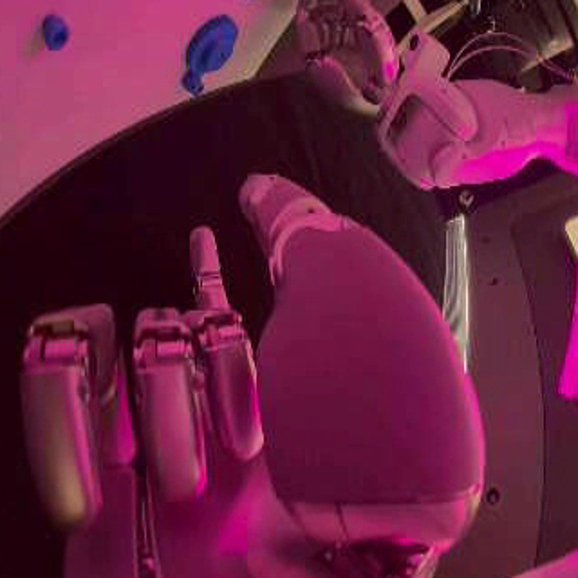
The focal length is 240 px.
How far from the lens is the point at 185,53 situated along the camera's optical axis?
17.7 cm

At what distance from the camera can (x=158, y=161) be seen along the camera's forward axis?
0.769ft

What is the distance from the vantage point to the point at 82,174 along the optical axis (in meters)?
0.172

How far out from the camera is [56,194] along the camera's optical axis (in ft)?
0.505

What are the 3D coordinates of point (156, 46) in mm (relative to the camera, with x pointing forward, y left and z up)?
(141, 106, 162)

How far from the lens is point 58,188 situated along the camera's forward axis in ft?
0.507

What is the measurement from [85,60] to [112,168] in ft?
0.368

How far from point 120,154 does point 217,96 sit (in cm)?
16.0

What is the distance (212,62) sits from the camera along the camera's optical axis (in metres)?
0.196

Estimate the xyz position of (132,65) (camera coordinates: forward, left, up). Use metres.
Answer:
(0.138, 0.125, 0.147)

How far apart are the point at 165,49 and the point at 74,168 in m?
0.125

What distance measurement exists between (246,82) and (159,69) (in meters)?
0.201

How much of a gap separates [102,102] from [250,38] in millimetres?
188

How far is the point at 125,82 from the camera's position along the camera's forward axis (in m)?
0.146

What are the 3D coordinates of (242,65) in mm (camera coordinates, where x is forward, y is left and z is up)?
(283, 61, 253)

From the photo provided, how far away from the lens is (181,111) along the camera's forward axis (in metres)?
0.251

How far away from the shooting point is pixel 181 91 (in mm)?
227
